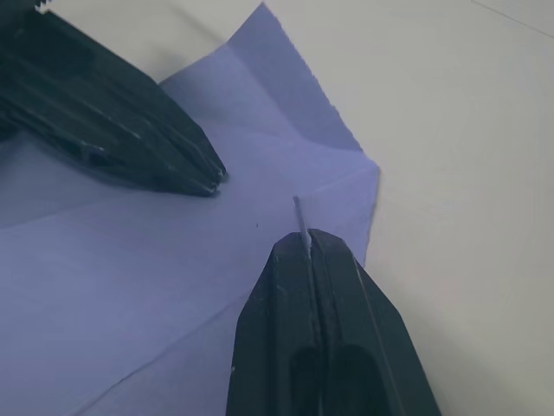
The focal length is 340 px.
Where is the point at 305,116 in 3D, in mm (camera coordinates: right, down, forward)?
(11, -33, 125)

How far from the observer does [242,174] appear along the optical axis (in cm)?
11.7

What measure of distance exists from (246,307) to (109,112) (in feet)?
0.213

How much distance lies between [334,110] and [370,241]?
0.178 ft

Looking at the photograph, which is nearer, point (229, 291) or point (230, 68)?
point (229, 291)

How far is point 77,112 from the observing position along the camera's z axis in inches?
3.51

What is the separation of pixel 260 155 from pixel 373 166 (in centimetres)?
4.0

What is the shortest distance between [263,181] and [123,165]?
1.74 inches

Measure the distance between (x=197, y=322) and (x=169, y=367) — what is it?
0.012 m

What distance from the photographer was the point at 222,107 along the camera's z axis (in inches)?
5.09

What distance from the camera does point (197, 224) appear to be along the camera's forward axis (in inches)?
4.19

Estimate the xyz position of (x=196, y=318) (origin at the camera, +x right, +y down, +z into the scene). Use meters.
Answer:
(-0.020, 0.028, 0.085)

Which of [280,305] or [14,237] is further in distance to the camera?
[14,237]

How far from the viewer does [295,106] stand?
0.415 ft

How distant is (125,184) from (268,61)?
0.071m

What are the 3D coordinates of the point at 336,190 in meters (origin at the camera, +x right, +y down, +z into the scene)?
(0.019, -0.005, 0.110)

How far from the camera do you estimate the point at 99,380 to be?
0.075 m

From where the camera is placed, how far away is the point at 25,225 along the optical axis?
9.7 cm

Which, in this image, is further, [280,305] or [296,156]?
[296,156]

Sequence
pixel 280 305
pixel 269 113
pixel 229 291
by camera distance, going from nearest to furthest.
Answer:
pixel 280 305
pixel 229 291
pixel 269 113

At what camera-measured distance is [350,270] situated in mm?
71

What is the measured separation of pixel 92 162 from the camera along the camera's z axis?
9.2cm

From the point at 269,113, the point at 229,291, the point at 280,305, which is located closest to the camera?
the point at 280,305
